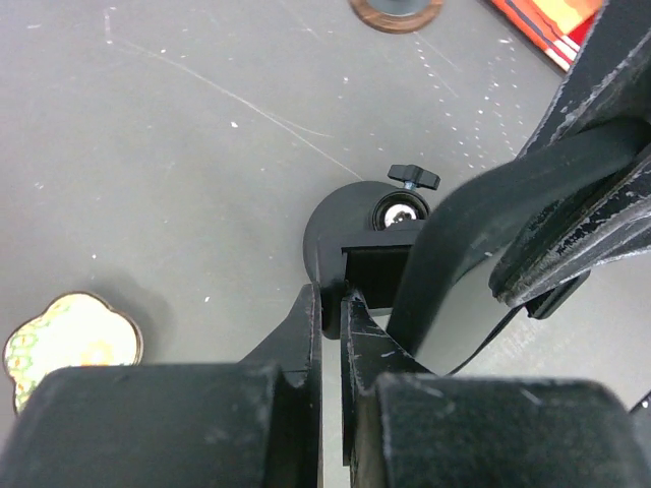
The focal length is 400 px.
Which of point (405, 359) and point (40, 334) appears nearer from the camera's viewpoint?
point (405, 359)

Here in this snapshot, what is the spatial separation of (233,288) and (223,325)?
3.2 cm

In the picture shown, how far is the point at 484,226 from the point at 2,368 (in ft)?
1.32

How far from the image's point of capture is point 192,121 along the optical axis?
0.37 metres

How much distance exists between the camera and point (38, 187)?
353mm

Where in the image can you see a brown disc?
(397, 13)

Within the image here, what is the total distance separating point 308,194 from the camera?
35.2 cm

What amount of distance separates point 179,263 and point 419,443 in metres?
0.34

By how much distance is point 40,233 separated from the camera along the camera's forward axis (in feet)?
1.13

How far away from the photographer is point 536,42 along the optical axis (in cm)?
37.5

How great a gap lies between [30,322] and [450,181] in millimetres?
355

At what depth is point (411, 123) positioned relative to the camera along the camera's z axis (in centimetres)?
36.6

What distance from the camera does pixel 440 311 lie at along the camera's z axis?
9.5cm

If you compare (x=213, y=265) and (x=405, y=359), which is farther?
(x=213, y=265)

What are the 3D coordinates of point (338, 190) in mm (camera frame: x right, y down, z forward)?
(7, -47, 350)

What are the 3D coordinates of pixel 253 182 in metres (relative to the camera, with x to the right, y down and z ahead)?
(-0.069, -0.055, 0.354)

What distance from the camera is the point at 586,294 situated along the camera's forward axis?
1.099ft

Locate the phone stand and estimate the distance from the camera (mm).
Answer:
(341, 224), 334 mm
